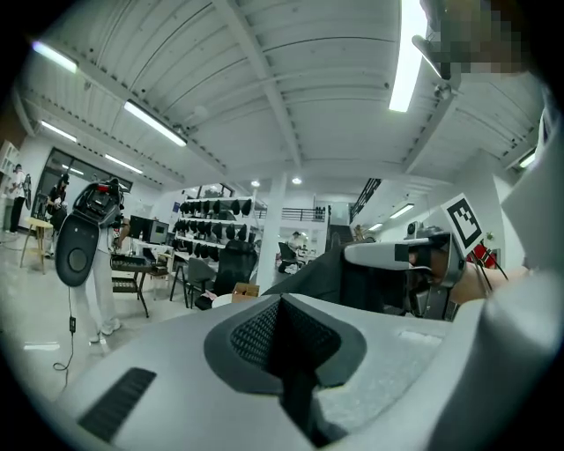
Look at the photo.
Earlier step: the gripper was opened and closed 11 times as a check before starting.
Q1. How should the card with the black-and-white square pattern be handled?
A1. Hold it by its edges and avoid bending it or covering the pattern.

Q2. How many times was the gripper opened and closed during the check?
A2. 11 times

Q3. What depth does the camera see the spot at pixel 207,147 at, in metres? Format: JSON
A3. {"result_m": 2.35}

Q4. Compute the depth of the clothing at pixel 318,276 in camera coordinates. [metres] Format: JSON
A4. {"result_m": 0.17}

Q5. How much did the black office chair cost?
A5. I can't tell the chair's price from a photo.

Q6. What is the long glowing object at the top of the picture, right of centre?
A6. A ceiling light

